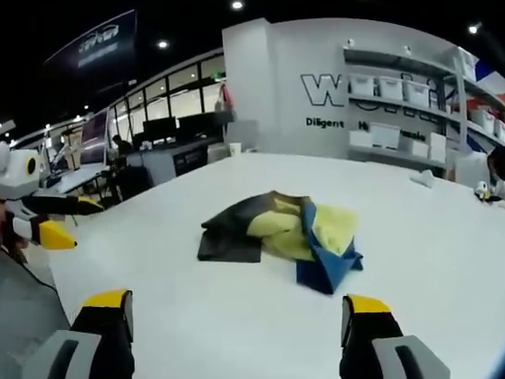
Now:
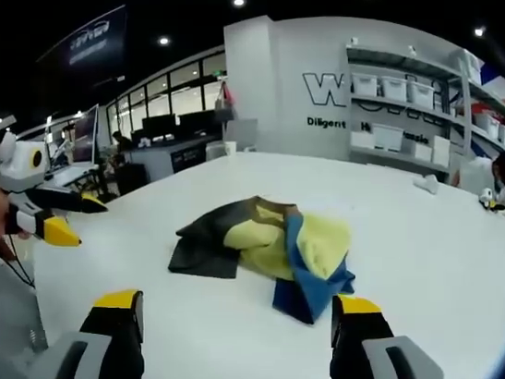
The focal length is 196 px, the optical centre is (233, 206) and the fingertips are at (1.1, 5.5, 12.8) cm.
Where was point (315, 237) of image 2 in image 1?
[327, 223]
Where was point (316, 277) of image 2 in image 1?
[332, 254]
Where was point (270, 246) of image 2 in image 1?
[290, 231]
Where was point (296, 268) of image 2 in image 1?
[316, 247]
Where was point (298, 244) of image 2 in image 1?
[313, 230]
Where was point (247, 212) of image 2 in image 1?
[267, 204]
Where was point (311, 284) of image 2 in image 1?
[329, 259]
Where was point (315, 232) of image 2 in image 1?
[327, 220]
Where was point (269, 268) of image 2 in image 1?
[290, 251]
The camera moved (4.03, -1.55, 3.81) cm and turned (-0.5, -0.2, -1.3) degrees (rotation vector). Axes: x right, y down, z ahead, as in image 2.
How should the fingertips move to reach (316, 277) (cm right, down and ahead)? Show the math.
In image 1: (332, 254)
Lens distortion: too large to triangulate
Depth by eye: about 20.4 cm
Right of the camera: about 9.7 cm
Down from the camera: about 8.3 cm
From the fingertips = (right, down, depth) - fingertips = (9.7, 8.3, 20.4) - (1.1, 5.5, 12.8) = (8.6, 2.8, 7.6) cm
Between the fingers? no
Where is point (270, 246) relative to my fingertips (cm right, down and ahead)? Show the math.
In image 1: (290, 231)
Lens distortion: too large to triangulate
Depth by eye: about 26.0 cm
Right of the camera = (x - centre x) * depth / focal length = (270 - 233) * 26.0 / 196 = 4.9 cm
Down from the camera = (y - centre y) * depth / focal length = (246 - 206) * 26.0 / 196 = 5.3 cm
From the fingertips = (right, down, depth) - fingertips = (4.9, 5.3, 26.0) - (1.1, 5.5, 12.8) = (3.8, -0.2, 13.2) cm
Between the fingers? no
